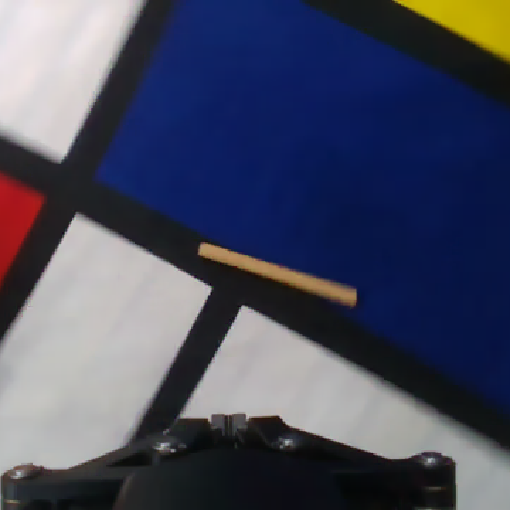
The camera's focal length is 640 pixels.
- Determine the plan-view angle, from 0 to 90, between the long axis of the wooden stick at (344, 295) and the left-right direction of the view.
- Approx. 19 deg.
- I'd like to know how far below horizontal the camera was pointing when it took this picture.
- Approx. 88 deg.
